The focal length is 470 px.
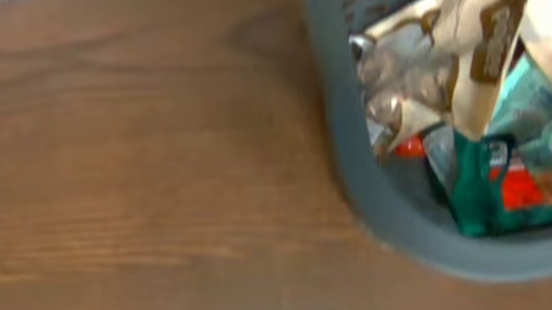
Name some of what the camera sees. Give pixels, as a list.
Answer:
- container (481,260)

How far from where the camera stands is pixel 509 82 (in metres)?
0.40

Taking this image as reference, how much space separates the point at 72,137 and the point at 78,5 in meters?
0.17

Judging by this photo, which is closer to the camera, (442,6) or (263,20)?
(442,6)

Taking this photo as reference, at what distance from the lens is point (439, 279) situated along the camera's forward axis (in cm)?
46.1

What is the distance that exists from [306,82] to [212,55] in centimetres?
11.3

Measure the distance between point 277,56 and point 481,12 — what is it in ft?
0.75

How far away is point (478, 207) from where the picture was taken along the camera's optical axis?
1.411 feet

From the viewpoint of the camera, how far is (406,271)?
46.4 centimetres

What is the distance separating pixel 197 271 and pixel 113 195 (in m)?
0.12

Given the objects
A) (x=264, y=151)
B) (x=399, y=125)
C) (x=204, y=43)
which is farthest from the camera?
(x=204, y=43)

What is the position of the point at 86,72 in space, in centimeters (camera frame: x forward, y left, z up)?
(54.8, 22.4, 9.7)

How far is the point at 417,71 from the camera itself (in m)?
0.43

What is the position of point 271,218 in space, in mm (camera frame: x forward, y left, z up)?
(485, 5, -67)

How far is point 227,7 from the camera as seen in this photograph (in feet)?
1.87

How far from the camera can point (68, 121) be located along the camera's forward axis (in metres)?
0.53

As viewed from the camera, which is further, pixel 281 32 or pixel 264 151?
pixel 281 32

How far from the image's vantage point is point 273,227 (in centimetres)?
48.2
